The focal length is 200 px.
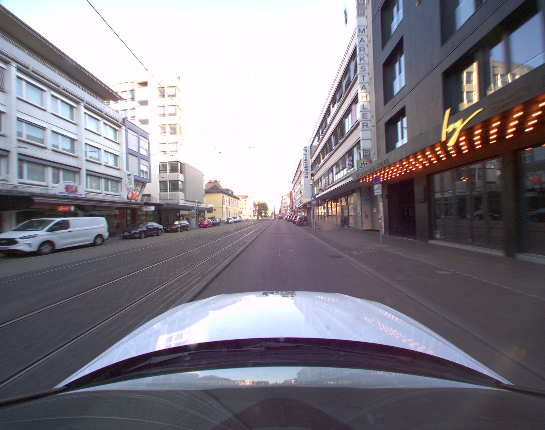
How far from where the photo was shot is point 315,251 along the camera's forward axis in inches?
348

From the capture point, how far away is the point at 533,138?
5178 millimetres

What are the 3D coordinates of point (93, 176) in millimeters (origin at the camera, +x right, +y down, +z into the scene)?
(-18163, -3704, 20231)

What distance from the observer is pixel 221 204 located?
5926cm

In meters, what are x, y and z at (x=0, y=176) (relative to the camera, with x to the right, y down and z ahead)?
(-17.10, -2.29, 12.65)

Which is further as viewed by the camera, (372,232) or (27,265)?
(372,232)

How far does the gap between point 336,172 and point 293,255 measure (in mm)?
16290

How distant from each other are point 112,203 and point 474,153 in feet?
79.9

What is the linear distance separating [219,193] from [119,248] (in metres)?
48.3

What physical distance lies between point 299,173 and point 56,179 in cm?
5263

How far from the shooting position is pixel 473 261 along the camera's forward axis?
5.81 meters

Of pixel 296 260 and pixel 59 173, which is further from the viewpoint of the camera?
pixel 59 173

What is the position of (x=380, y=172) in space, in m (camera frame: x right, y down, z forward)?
(5.03, -1.97, 9.87)

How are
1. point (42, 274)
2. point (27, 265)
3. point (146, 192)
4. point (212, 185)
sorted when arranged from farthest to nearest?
1. point (212, 185)
2. point (146, 192)
3. point (27, 265)
4. point (42, 274)

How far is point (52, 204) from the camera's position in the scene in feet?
48.5

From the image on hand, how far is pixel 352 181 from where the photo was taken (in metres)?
13.4

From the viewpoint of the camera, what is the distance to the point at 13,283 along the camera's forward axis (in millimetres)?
5078

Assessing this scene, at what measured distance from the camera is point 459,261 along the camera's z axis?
581cm

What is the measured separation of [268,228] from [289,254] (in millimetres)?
18134

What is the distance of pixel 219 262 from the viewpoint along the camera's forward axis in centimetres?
652

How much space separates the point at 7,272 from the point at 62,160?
13.5 meters

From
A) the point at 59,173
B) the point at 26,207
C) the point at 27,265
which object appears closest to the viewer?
the point at 27,265

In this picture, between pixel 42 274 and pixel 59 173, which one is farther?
pixel 59 173
